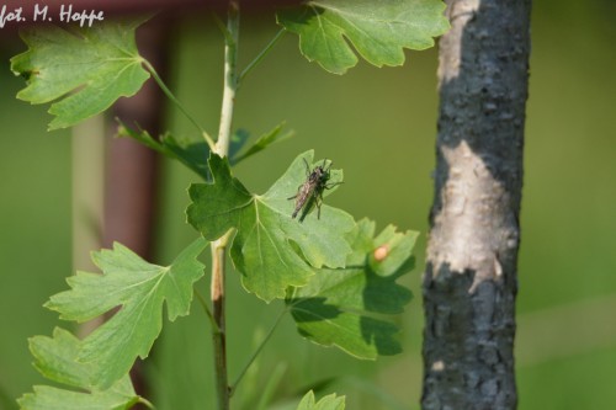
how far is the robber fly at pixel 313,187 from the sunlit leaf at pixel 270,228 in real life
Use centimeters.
1.4 cm
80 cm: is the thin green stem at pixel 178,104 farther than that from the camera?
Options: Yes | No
No
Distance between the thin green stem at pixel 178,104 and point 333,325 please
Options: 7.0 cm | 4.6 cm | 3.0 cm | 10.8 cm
7.0 cm
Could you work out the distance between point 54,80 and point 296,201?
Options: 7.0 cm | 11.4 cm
7.0 cm
